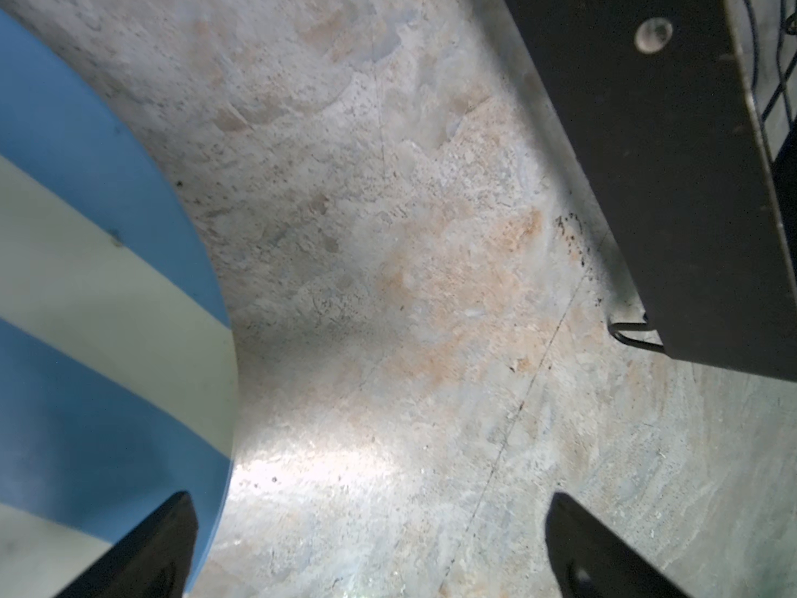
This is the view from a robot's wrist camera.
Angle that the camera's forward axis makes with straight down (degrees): 32
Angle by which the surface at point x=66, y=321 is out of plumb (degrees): 83
